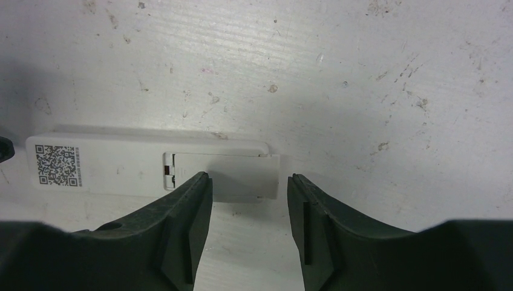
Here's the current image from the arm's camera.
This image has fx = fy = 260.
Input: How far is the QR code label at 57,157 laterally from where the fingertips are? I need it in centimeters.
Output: 11.7cm to the left
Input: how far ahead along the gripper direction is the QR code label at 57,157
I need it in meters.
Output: 0.014m
